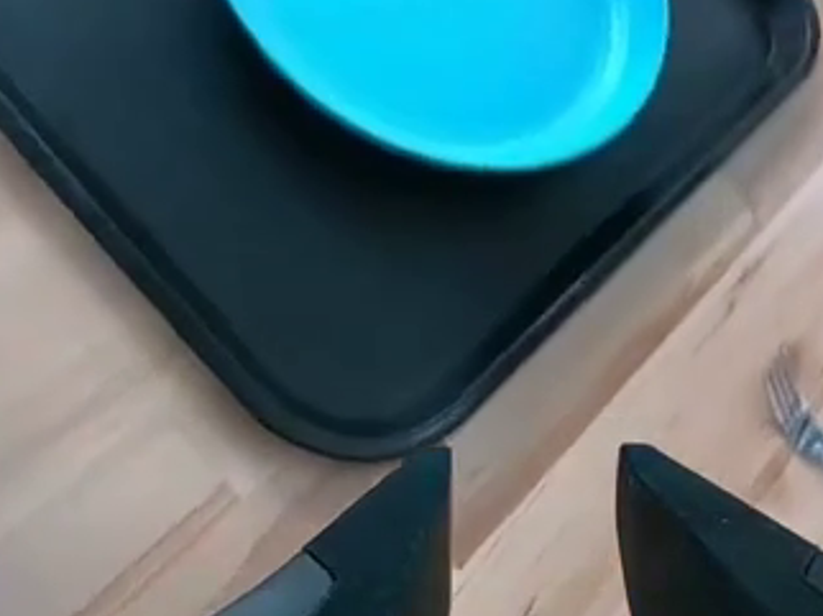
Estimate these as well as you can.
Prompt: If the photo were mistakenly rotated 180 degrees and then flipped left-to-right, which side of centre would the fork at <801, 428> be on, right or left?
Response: Right

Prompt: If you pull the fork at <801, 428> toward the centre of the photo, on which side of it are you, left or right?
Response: Left

